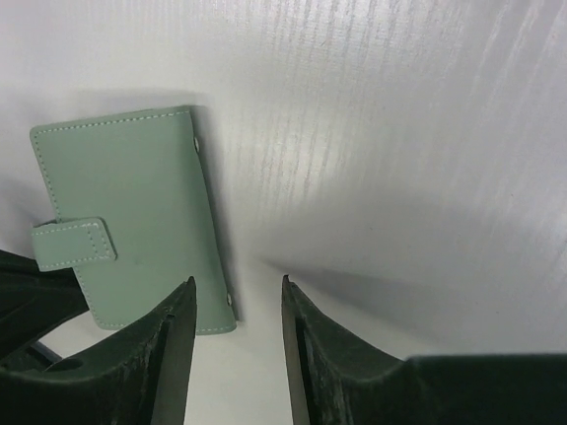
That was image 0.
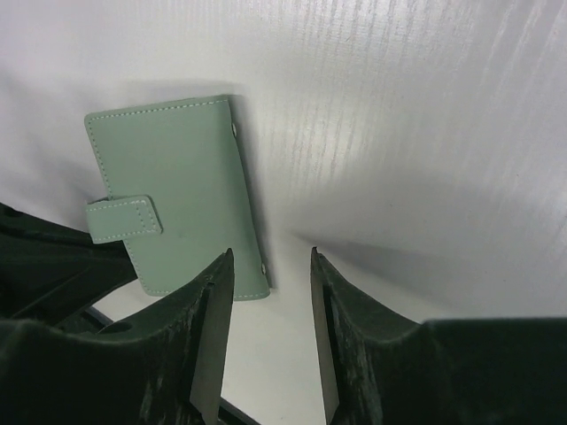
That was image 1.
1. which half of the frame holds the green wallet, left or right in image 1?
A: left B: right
A
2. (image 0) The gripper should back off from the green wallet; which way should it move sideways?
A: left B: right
B
